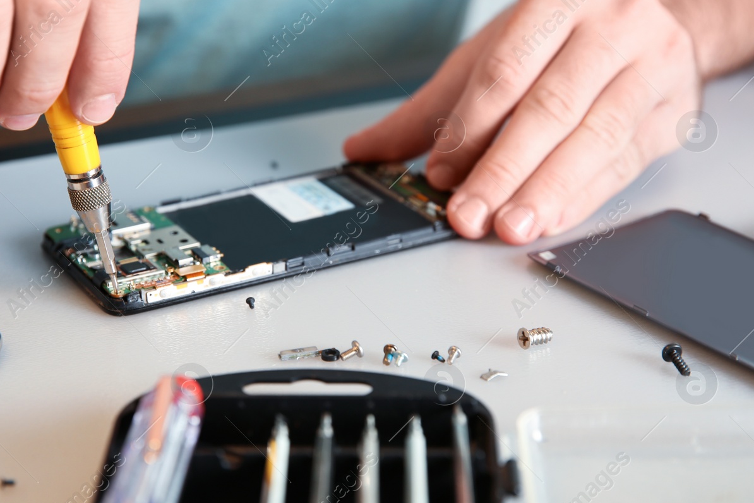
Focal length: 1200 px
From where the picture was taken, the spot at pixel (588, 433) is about 0.294 metres away.
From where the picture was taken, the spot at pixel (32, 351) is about 0.345 metres away.
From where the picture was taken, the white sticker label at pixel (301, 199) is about 0.412 metres away.
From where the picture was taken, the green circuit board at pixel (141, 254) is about 0.374 metres away.
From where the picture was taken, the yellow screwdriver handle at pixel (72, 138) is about 0.341 metres away.
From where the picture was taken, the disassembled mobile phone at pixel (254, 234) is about 0.390 metres away.
